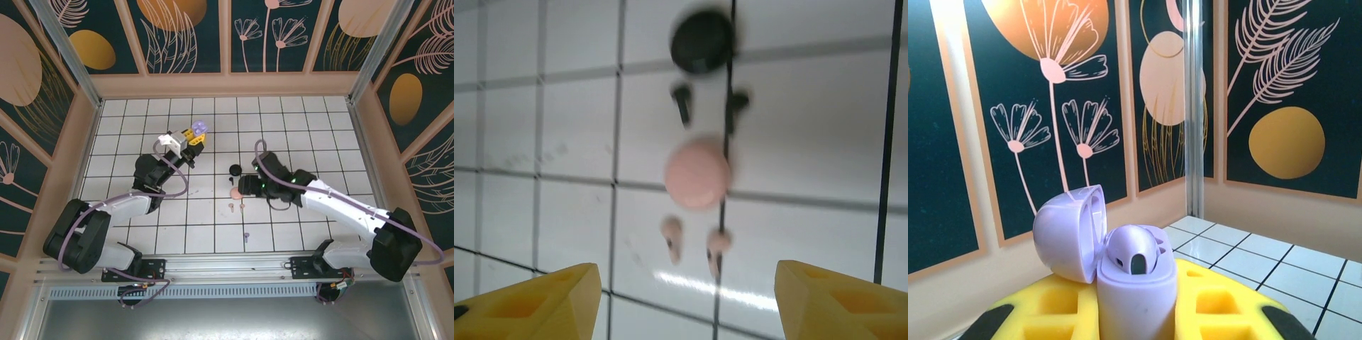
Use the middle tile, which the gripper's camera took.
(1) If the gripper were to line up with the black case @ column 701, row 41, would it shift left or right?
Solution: right
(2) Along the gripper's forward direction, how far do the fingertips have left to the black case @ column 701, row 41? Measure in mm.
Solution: 148
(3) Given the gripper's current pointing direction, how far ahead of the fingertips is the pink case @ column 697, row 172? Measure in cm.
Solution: 11.0
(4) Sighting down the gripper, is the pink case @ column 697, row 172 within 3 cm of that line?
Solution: Yes.
